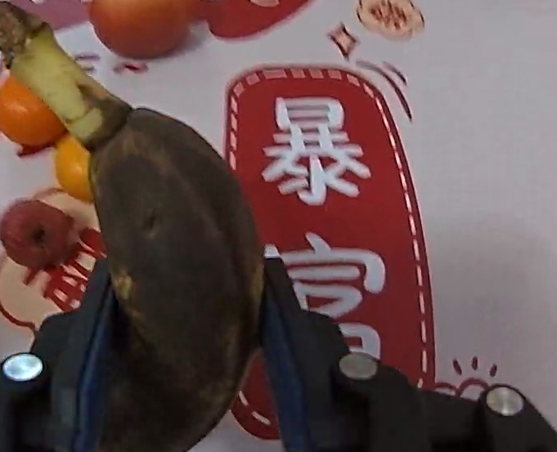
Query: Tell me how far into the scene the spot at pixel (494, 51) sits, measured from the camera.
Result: 31.3 cm.
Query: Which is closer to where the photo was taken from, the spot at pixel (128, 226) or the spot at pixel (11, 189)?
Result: The spot at pixel (128, 226).
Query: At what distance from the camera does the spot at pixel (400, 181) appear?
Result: 25.2 cm.
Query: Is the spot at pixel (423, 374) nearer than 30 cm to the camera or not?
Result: Yes.
